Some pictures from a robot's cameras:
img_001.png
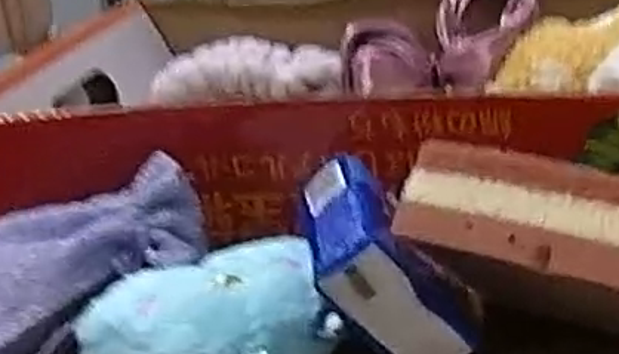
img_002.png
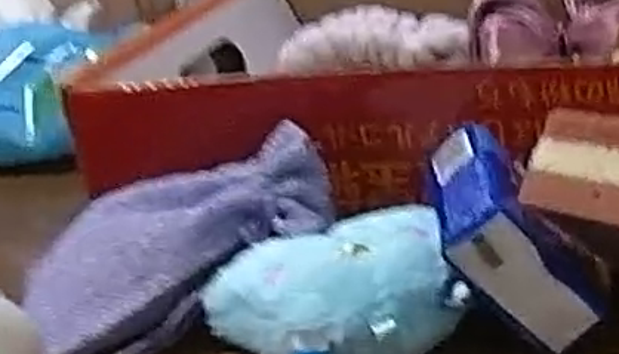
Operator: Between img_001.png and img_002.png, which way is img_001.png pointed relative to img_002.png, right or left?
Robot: right
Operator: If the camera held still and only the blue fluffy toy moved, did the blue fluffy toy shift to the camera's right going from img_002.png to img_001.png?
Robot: no
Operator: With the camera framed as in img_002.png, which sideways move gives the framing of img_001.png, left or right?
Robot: right
